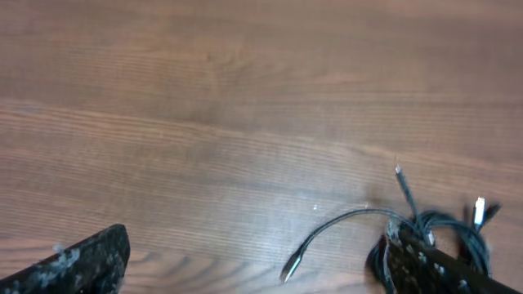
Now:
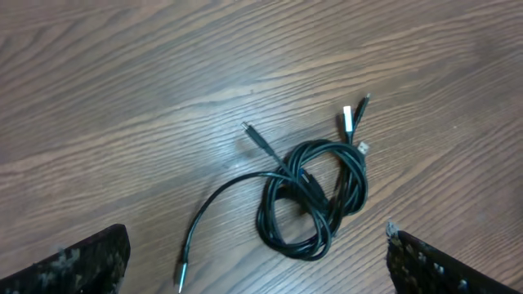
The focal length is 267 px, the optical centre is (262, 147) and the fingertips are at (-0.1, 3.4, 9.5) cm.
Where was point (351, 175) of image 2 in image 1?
[472, 263]
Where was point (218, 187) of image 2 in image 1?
[350, 211]
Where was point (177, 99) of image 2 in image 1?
[338, 138]
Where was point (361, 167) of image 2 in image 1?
[486, 259]
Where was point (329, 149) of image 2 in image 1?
[457, 228]
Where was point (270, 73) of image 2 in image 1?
[413, 151]
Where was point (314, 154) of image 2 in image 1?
[442, 224]
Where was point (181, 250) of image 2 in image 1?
[299, 248]
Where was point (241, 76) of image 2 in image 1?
[389, 144]
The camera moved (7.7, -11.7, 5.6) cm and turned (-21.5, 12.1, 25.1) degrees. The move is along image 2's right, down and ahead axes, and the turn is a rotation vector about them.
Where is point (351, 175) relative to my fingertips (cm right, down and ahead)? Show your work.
Same point in image 1: (472, 263)
Lens distortion: small
Corrected for the turn = (472, 263) rotated by (21.5, -12.1, -25.1) degrees = (394, 80)
Disparity in y = 80 - 175 = -95 px
Pixels from centre = 80 - 147 = -67 px
Depth = (focal length × move down - pixels from centre × move ahead) / disparity = (267 × (-11.7) - (-67) × 5.6) / (-95) = (-3123.9 - (-375.2)) / (-95) = -2748.7 / (-95) = 28.9 cm
Right of the camera = (x - centre x) × depth / focal length = (351 - 262) × 28.9 / 267 = 9.6 cm
Down from the camera = (y - centre y) × depth / focal length = (175 - 147) × 28.9 / 267 = 3.0 cm
From the fingertips = (right, down, depth) - fingertips = (9.6, 3.0, 28.9) - (-0.1, 3.4, 9.5) = (9.7, -0.4, 19.4) cm
Would the fingertips close on that exact spot? no
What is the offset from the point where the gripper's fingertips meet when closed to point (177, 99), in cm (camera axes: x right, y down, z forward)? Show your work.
Same point in image 1: (338, 138)
Lens distortion: small
Corrected for the turn = (338, 138) rotated by (21.5, -12.1, -25.1) degrees = (251, 14)
Disparity in y = 14 - 99 = -85 px
Pixels from centre = 14 - 147 = -133 px
Depth = (focal length × move down - pixels from centre × move ahead) / disparity = (267 × (-11.7) - (-133) × 5.6) / (-85) = (-3123.9 - (-744.8)) / (-85) = -2379.1 / (-85) = 28.0 cm
Right of the camera = (x - centre x) × depth / focal length = (177 - 262) × 28.0 / 267 = -8.9 cm
Down from the camera = (y - centre y) × depth / focal length = (99 - 147) × 28.0 / 267 = -5.0 cm
From the fingertips = (right, down, depth) - fingertips = (-8.9, -5.0, 28.0) - (-0.1, 3.4, 9.5) = (-8.8, -8.4, 18.5) cm
Would the fingertips close on that exact spot? no
